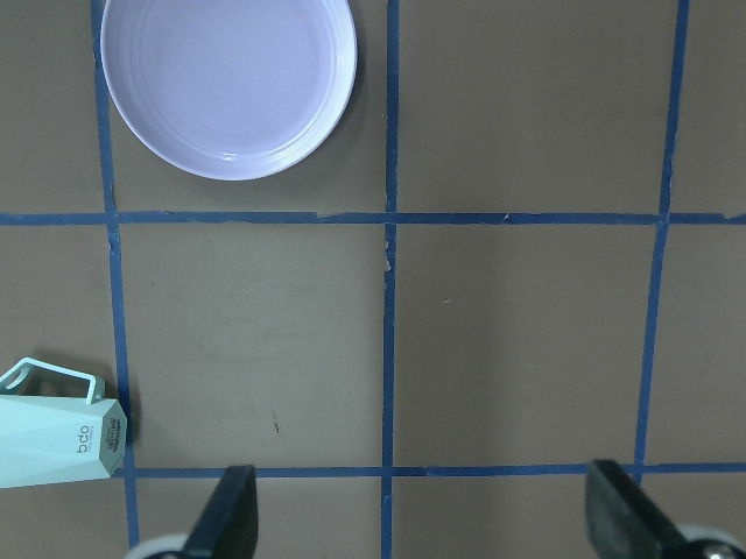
Input: The cup near <58, 440>: left or right of the hand?
Output: left
